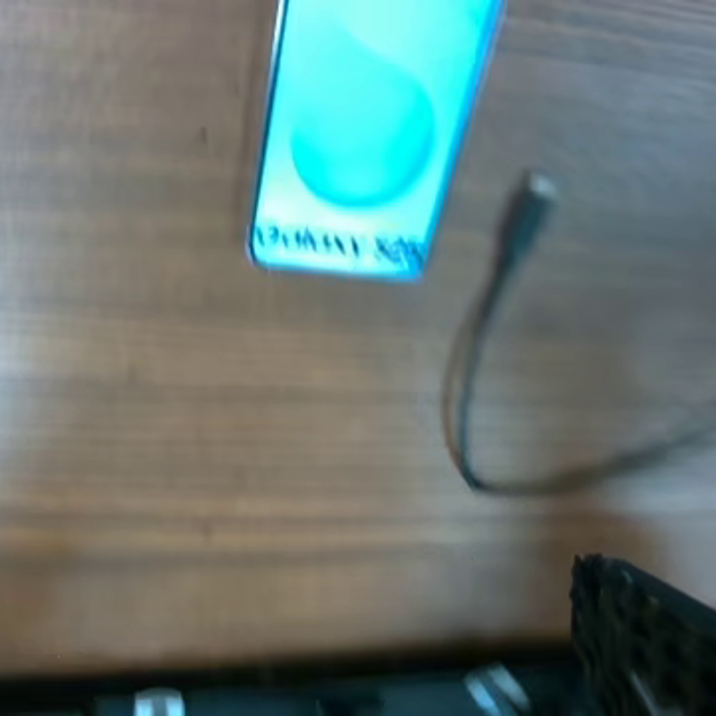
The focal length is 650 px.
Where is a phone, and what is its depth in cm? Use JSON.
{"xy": [378, 60], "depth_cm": 21.0}
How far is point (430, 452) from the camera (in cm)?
31.1
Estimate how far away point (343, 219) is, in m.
0.236
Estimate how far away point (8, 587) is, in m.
0.322
